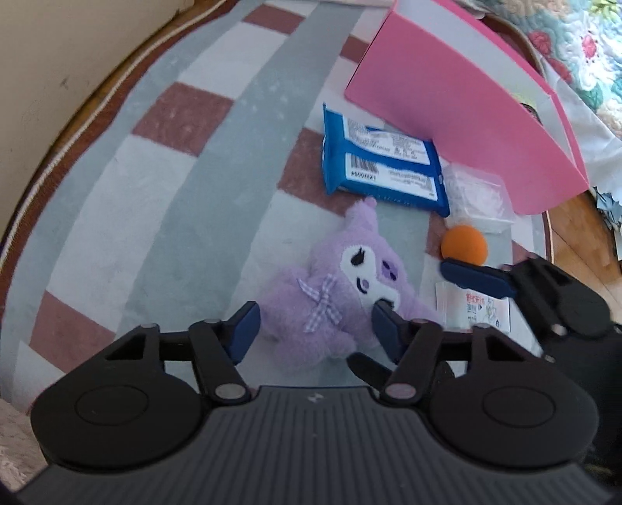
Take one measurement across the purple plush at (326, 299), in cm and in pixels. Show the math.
True span ≈ 9.8 cm
Endpoints: (264, 333), (400, 259)
Span in pixels = sqrt((400 - 264)^2 + (333 - 259)^2) = 155 px
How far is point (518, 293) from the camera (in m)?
0.148
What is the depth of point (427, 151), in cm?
25.1
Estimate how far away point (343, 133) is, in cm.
21.4
